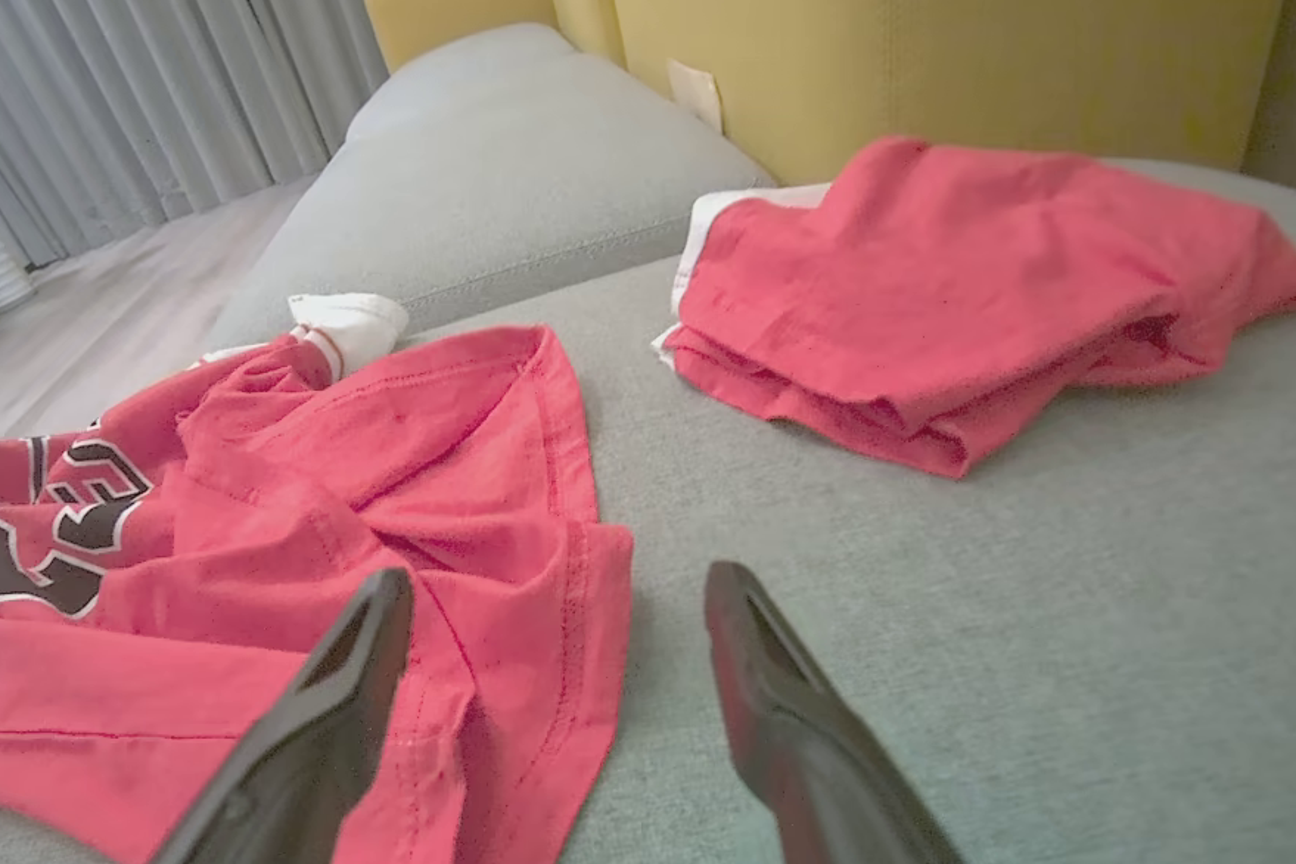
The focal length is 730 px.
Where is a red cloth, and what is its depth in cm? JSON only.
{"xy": [990, 277], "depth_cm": 22.1}
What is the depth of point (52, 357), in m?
2.152
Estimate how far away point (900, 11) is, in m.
0.465
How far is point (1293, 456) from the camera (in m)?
0.189
